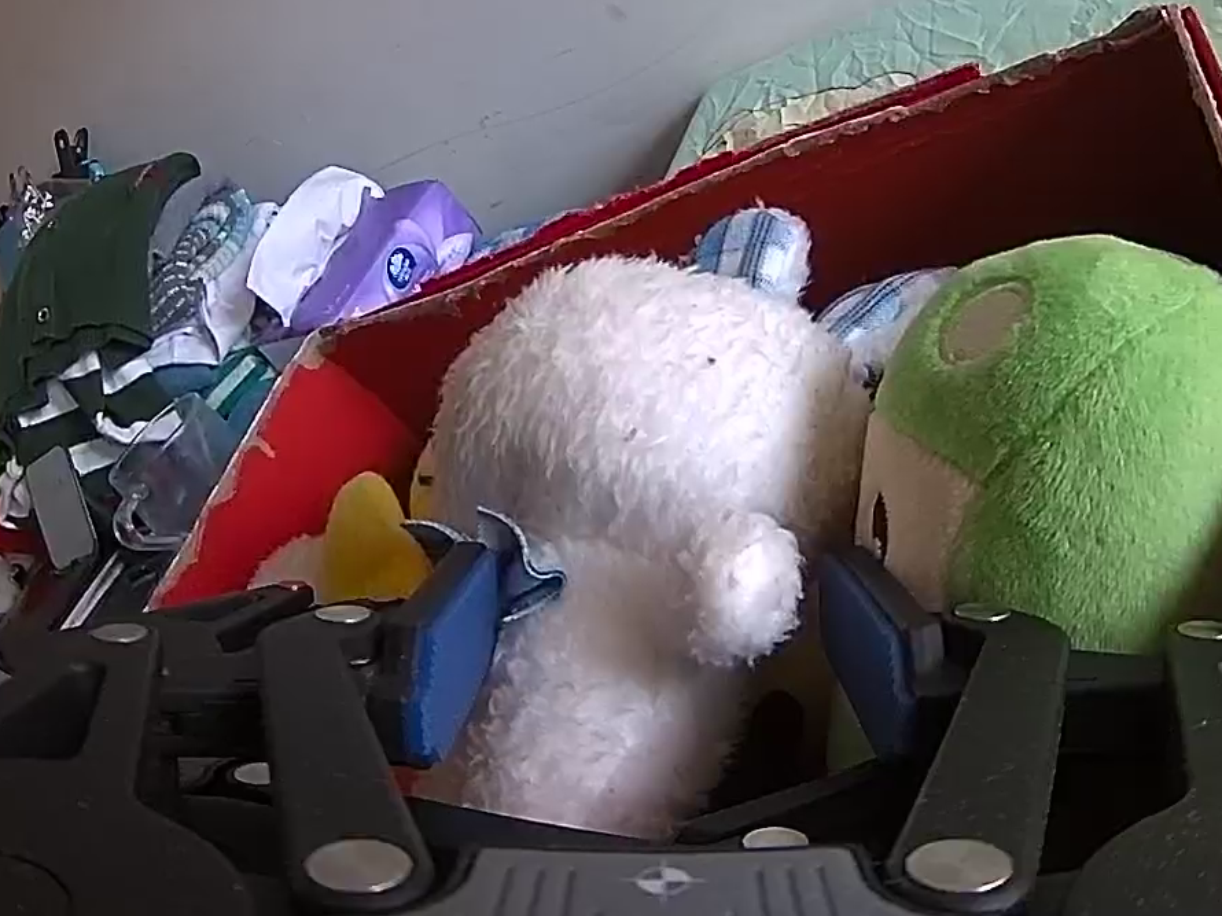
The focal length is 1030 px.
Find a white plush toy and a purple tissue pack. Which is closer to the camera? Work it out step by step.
White plush toy: pixel (648, 416), depth: about 13.6 cm
Purple tissue pack: pixel (387, 252), depth: about 66.8 cm
Depths: 13.6 < 66.8
Closer: white plush toy
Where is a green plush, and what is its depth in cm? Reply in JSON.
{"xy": [1101, 416], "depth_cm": 11.8}
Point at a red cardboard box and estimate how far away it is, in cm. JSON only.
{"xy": [1033, 155], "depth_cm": 22.8}
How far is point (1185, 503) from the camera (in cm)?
11.4
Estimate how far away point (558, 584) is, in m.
0.13
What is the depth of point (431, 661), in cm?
9.8
